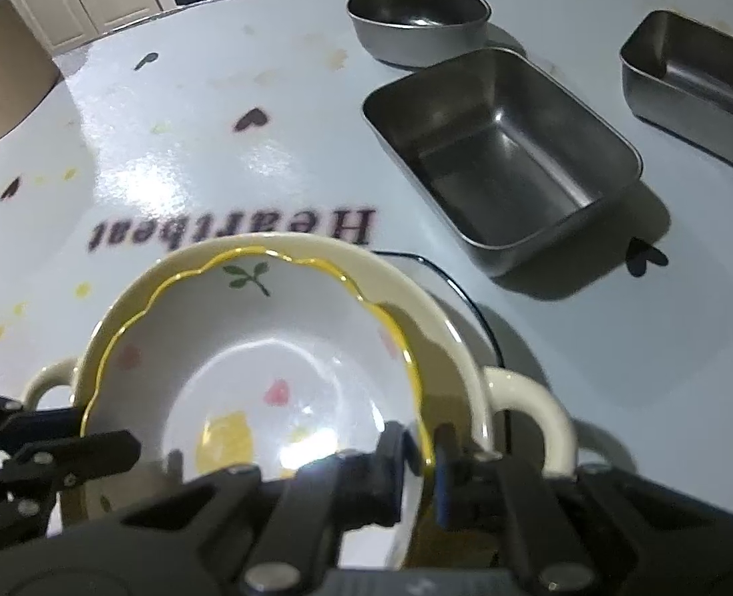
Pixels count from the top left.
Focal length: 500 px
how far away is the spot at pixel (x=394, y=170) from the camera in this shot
29.1 cm

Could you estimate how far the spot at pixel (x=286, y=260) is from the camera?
17.6 cm

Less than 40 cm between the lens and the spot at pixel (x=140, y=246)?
yep

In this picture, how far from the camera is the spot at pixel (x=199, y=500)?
7.8 cm

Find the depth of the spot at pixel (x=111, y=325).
18.5 cm

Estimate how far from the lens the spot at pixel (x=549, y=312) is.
22.9 cm

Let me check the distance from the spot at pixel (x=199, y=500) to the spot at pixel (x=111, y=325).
13.4 cm

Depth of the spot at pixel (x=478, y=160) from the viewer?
28.1 cm

